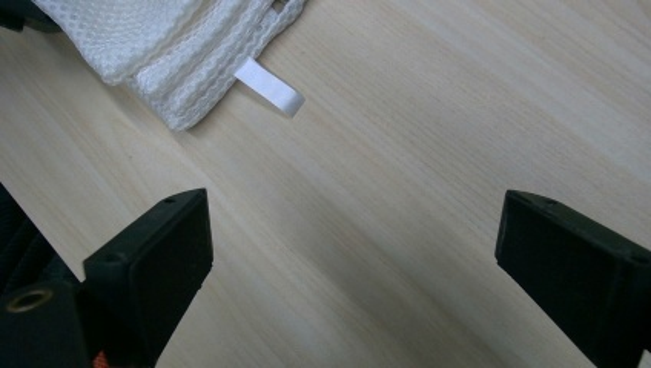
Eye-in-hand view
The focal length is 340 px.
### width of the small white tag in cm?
1.1

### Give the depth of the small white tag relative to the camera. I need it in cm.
15.0

